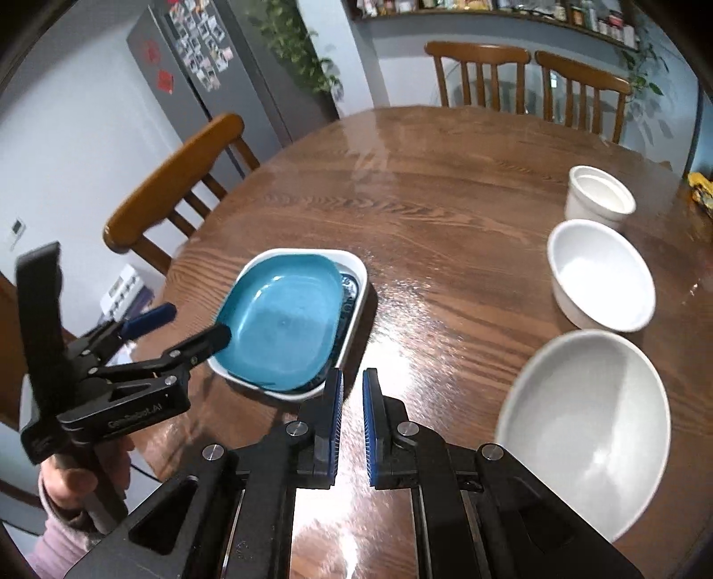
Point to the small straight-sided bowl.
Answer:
(600,196)

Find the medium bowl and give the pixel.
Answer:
(600, 276)

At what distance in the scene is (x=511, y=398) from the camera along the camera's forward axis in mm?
127

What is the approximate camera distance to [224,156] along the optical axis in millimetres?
1279

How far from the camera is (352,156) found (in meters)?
0.430

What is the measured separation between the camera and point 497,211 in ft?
0.913

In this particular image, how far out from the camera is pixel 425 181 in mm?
339

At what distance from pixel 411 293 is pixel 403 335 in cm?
4.3

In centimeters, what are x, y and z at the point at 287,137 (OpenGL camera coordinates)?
(-31.7, 79.1, -110.3)

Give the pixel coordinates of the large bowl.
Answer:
(584, 428)

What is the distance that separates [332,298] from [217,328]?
0.345 ft

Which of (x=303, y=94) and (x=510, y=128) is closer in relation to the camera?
(x=510, y=128)

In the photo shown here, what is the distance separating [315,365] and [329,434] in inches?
5.26

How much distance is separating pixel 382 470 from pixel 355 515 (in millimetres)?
141

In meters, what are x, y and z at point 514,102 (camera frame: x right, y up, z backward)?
(0.723, 0.911, -0.827)

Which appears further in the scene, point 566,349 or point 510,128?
point 510,128

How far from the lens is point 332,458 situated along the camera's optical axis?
0.071 metres

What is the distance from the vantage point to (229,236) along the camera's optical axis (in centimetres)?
39.3

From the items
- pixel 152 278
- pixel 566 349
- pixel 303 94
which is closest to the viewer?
pixel 566 349

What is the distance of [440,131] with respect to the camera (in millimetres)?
420
